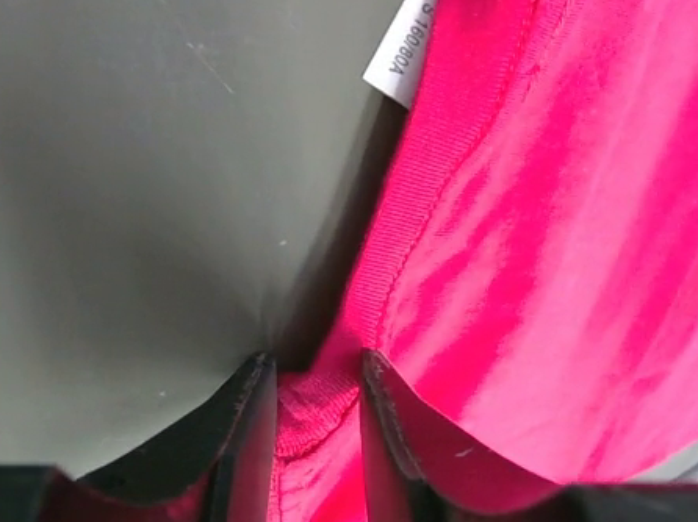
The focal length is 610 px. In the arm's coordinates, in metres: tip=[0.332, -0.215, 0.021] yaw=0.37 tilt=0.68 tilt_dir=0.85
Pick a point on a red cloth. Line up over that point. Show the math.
Red cloth: at (589, 221)
Where the gripper would land: (302, 353)
Gap right in the picture ~ 0.108 m
Gap up in the picture ~ 0.005 m
Picture right, in the arm's axes = (cos(yaw), sin(yaw)) = (cos(0.37), sin(0.37)) = (0.932, 0.362)
Picture up, in the arm's axes = (-sin(yaw), cos(yaw)) = (-0.362, 0.932)
Move = gap right * picture right + gap up * picture up = 0.108 * (0.932, 0.362) + 0.005 * (-0.362, 0.932) = (0.099, 0.044) m
Target = tip + move = (0.332, -0.215) + (0.099, 0.044) = (0.431, -0.171) m
Distance to move = sqrt(0.099**2 + 0.044**2) = 0.108 m
Lined up before moving (within 0.02 m)? 0.108 >= 0.02, so no
